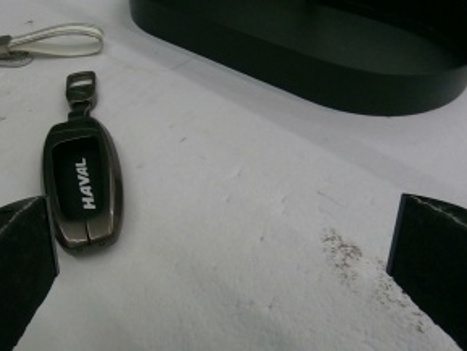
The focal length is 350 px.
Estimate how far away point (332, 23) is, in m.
0.298
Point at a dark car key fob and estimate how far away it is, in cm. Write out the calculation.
Position in the image: (83, 175)
Edges: (43, 170), (116, 153)
Span in pixels = √((116 - 43)² + (170 - 153)²) = 75 px
Actual span ≈ 3.8 cm
Distance = focal length · actual span / span in pixels = 350 · 3.8 / 75 = 17.7 cm
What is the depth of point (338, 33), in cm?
28.7
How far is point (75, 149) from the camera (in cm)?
19.2
